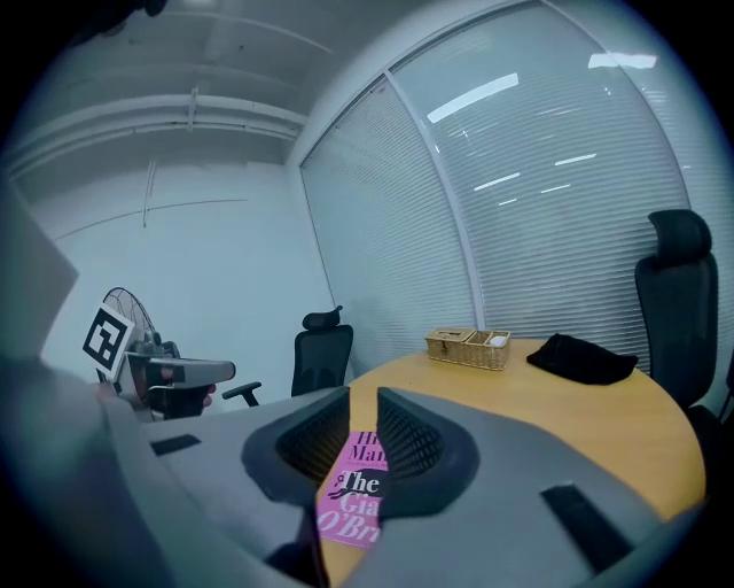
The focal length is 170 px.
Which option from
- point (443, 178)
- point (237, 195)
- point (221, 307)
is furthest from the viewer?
point (237, 195)

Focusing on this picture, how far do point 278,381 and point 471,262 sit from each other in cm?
142.1

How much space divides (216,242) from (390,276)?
1.27 meters

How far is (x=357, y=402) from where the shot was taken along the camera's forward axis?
1.688 ft

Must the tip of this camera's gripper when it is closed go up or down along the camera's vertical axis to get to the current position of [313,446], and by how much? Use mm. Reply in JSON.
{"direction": "down", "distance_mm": 21}

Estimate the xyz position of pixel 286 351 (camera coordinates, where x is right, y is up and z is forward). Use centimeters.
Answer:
(-61.0, -40.1, 119.1)

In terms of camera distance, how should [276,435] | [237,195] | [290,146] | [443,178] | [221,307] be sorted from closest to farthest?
1. [276,435]
2. [443,178]
3. [221,307]
4. [237,195]
5. [290,146]

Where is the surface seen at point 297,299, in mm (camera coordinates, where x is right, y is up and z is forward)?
(-549, -9, 1293)

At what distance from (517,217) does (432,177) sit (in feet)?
1.35

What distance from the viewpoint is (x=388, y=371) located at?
2.179 ft

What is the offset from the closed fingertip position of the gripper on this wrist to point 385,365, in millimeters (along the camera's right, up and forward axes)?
(83, -239, 611)

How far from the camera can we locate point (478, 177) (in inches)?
22.10

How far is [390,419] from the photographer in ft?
0.29

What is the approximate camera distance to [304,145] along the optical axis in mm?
1165

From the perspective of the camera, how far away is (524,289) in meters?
0.56

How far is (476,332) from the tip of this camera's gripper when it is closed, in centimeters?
64.1

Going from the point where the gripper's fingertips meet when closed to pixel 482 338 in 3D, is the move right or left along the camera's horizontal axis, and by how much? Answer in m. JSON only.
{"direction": "right", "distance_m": 0.428}

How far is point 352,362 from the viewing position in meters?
1.46

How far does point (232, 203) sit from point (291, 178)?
584mm

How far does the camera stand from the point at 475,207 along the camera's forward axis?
611 mm

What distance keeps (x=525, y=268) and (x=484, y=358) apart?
0.40 metres

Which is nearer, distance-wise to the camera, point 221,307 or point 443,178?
point 443,178

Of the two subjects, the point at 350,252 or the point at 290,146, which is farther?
the point at 290,146

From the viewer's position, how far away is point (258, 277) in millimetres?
1159

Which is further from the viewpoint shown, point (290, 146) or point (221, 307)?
point (290, 146)

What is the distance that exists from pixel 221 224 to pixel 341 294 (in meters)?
1.09

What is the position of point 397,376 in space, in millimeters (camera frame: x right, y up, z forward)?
(109, -293, 616)
